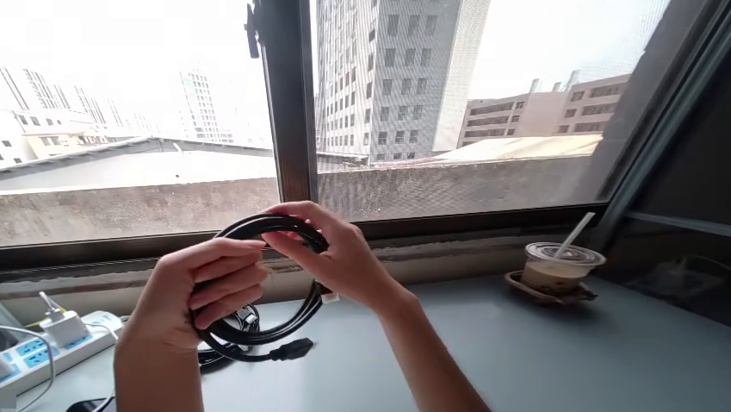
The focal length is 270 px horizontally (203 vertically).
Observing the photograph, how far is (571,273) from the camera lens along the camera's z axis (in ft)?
1.673

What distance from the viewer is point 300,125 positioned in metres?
0.444

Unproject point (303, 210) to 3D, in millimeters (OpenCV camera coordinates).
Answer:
(-48, 4, 210)

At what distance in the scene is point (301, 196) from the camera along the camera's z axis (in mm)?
483

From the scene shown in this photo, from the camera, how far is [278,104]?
424 millimetres

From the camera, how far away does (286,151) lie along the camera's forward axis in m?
0.449

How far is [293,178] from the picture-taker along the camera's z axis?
46.6 centimetres

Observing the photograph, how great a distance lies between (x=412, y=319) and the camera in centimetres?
19.6

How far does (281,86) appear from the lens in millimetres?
420

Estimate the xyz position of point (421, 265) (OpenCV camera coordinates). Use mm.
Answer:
(120, 169, 607)

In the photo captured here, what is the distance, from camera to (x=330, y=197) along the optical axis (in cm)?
196.0

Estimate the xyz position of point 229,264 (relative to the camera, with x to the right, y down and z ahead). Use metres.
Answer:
(-0.078, 0.044, 0.142)
